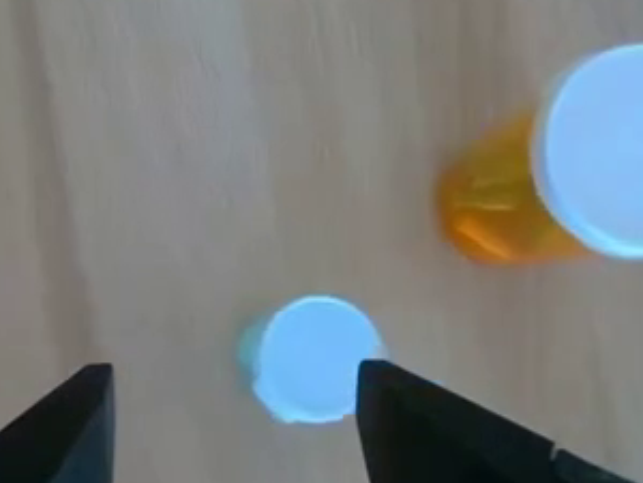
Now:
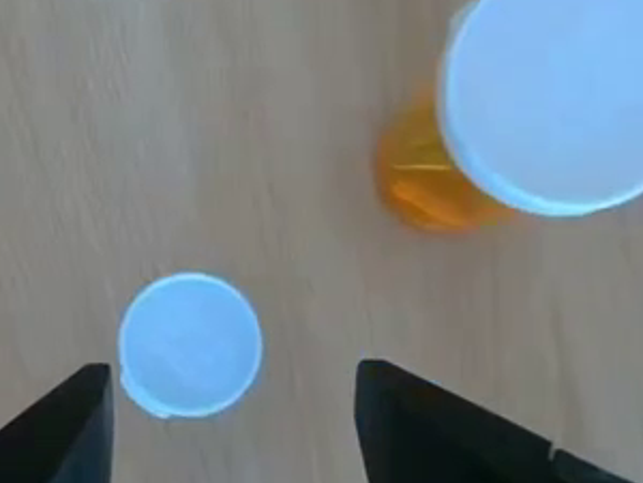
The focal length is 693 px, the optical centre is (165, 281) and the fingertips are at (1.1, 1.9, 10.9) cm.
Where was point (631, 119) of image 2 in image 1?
out of view
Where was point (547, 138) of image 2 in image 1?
[623, 192]
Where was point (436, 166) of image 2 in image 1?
[497, 206]
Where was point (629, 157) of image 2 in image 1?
out of view
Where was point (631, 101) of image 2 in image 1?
out of view
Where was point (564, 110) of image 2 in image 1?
[637, 169]
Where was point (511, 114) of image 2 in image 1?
[595, 170]
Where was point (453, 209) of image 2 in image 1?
[507, 245]
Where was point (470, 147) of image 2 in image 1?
[561, 196]
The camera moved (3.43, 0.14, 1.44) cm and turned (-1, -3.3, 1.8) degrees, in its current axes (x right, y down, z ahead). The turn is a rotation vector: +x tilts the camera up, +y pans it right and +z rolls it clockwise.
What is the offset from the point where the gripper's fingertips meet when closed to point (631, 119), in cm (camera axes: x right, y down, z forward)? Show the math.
Match in image 1: out of view, so can't triangulate
Depth by eye ≈ 11.4 cm
Right of the camera = (x - centre x) * depth / focal length = (631 - 165) * 11.4 / 693 = 7.7 cm
Down from the camera = (y - centre y) * depth / focal length = (119 - 281) * 11.4 / 693 = -2.7 cm
From the fingertips = (right, down, depth) - fingertips = (7.7, -2.7, 11.4) - (1.1, 1.9, 10.9) = (6.6, -4.6, 0.5) cm
If I closed now, would that point be between the fingertips? no
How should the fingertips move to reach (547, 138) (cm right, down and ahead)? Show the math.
Match in image 1: (623, 192)
Lens distortion: small
With the camera's turn undone = (623, 192) rotated by (1, 3.3, -1.8) degrees = (681, 160)
Parallax in x = 681 - 547 = 134 px
Pixels from centre = 681 - 165 = 516 px
Depth = (focal length * move right - pixels from centre * move ahead) / parallax = (693 * 3.43 - 516 * 1.44) / 134 = (2376.99 - 743.04) / 134 = 1633.95 / 134 = 12.2 cm
Right of the camera = (x - centre x) * depth / focal length = (547 - 165) * 12.2 / 693 = 6.7 cm
Down from the camera = (y - centre y) * depth / focal length = (138 - 281) * 12.2 / 693 = -2.5 cm
From the fingertips = (right, down, depth) - fingertips = (6.7, -2.5, 12.2) - (1.1, 1.9, 10.9) = (5.6, -4.4, 1.3) cm
If I closed now, would that point be between the fingertips? no
